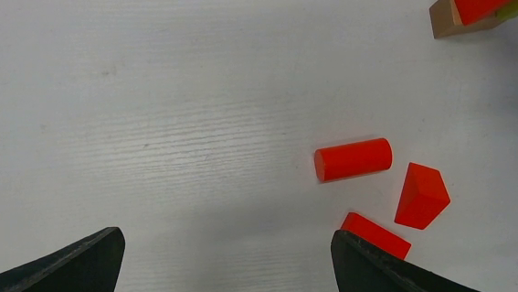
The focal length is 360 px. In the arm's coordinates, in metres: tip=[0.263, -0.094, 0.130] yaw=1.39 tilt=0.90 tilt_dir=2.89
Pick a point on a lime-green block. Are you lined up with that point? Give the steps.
Lime-green block: pixel (511, 14)
Where the gripper would land if it went straight down: (220, 221)
Gap right in the picture ≈ 0.197 m
Gap up in the picture ≈ 0.143 m
Picture right, in the arm's axes = (cos(yaw), sin(yaw)) = (cos(1.39), sin(1.39)) = (0.180, 0.984)
Picture up, in the arm's axes = (-sin(yaw), cos(yaw)) = (-0.984, 0.180)
Move = gap right × picture right + gap up × picture up = 0.197 × (0.180, 0.984) + 0.143 × (-0.984, 0.180) = (-0.105, 0.220) m
Target = tip + move = (0.263, -0.094) + (-0.105, 0.220) = (0.158, 0.126) m
Distance to move = √((-0.105)² + 0.220²) = 0.244 m
Lined up (within 0.02 m)? 0.244 ≥ 0.02, so no
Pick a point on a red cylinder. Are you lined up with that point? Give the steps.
Red cylinder: pixel (350, 160)
Where the gripper would land if it went straight down: (220, 221)
Gap right in the picture ≈ 0.090 m
Gap up in the picture ≈ 0.043 m
Picture right, in the arm's axes = (cos(yaw), sin(yaw)) = (cos(1.39), sin(1.39)) = (0.180, 0.984)
Picture up, in the arm's axes = (-sin(yaw), cos(yaw)) = (-0.984, 0.180)
Move = gap right × picture right + gap up × picture up = 0.090 × (0.180, 0.984) + 0.043 × (-0.984, 0.180) = (-0.026, 0.096) m
Target = tip + move = (0.263, -0.094) + (-0.026, 0.096) = (0.237, 0.002) m
Distance to move = √((-0.026)² + 0.096²) = 0.099 m
Lined up (within 0.02 m)? 0.099 ≥ 0.02, so no
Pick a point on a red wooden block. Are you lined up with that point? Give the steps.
Red wooden block: pixel (425, 199)
Where the gripper would land if it went straight down: (220, 221)
Gap right in the picture ≈ 0.144 m
Gap up in the picture ≈ 0.016 m
Picture right, in the arm's axes = (cos(yaw), sin(yaw)) = (cos(1.39), sin(1.39)) = (0.180, 0.984)
Picture up, in the arm's axes = (-sin(yaw), cos(yaw)) = (-0.984, 0.180)
Move = gap right × picture right + gap up × picture up = 0.144 × (0.180, 0.984) + 0.016 × (-0.984, 0.180) = (0.010, 0.145) m
Target = tip + move = (0.263, -0.094) + (0.010, 0.145) = (0.273, 0.051) m
Distance to move = √(0.010² + 0.145²) = 0.145 m
Lined up (within 0.02 m)? 0.145 ≥ 0.02, so no
